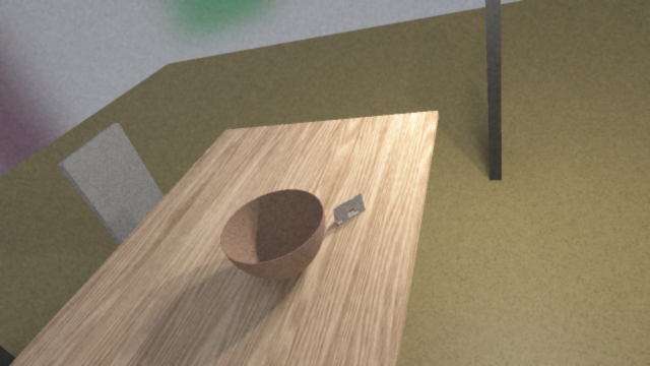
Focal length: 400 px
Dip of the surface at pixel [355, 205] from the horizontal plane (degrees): 90 degrees
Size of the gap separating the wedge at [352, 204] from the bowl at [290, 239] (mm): 59 mm
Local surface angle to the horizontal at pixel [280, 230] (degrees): 52 degrees
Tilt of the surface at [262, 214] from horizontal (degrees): 70 degrees
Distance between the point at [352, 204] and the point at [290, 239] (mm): 194 mm
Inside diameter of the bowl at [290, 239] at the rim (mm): 256 mm
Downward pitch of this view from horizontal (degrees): 34 degrees
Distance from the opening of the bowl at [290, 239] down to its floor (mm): 140 mm
